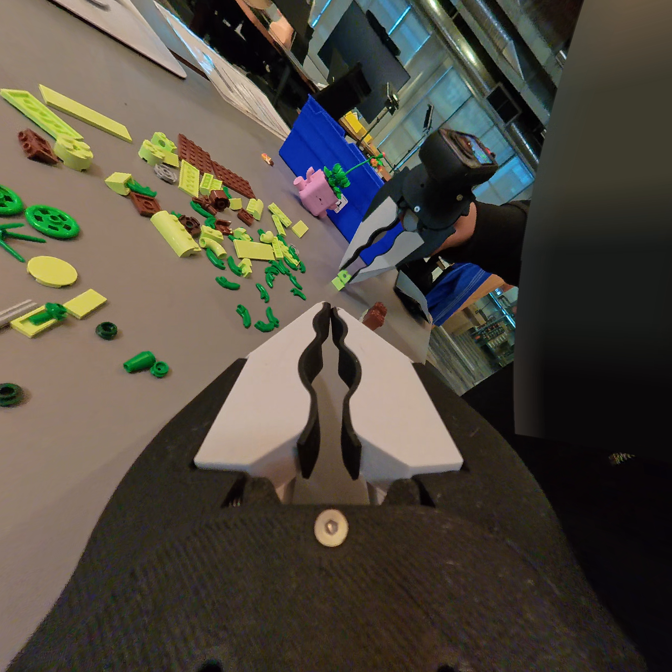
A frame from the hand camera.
lens-to-spot at pixel x=306, y=349 distance	0.101 meters
camera-nearest of the spot at pixel x=636, y=581 and the spot at pixel x=54, y=15	the spot at pixel x=636, y=581
the spot at pixel x=263, y=74 vs the spot at pixel x=459, y=40 farther	the spot at pixel x=459, y=40
deeper object, the spot at pixel x=462, y=28 vs the spot at pixel x=362, y=230	the spot at pixel x=462, y=28
